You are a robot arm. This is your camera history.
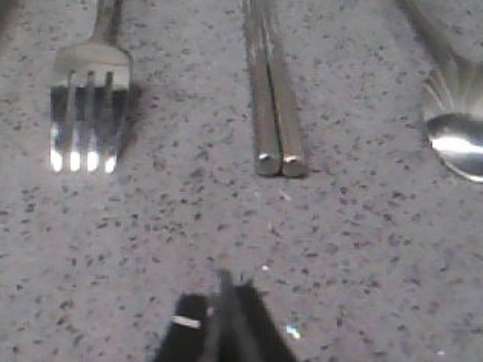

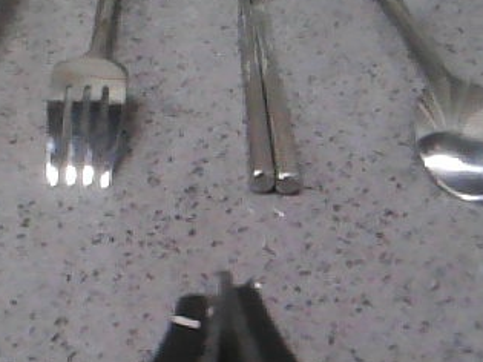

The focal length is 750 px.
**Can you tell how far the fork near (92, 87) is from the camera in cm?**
roughly 22.7 centimeters

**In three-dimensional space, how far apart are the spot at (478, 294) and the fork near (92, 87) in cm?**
roughly 12.3 centimeters

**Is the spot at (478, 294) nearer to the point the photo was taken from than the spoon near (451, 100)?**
yes

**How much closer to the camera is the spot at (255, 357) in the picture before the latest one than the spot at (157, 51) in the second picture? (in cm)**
18.5 centimeters

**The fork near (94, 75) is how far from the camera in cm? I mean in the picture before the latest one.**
roughly 22.4 centimeters

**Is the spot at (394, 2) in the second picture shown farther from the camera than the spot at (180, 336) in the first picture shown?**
yes

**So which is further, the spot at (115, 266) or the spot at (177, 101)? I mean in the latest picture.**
the spot at (177, 101)

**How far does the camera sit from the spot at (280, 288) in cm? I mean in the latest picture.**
roughly 18.9 centimeters

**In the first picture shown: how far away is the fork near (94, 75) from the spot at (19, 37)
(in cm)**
roughly 5.8 centimeters

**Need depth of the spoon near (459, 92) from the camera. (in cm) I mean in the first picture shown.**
roughly 25.4 centimeters

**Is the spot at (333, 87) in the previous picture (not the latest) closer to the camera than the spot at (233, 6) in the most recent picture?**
yes

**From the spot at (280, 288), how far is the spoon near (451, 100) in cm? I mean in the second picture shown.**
roughly 11.3 centimeters

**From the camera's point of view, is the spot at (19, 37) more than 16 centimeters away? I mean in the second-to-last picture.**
yes

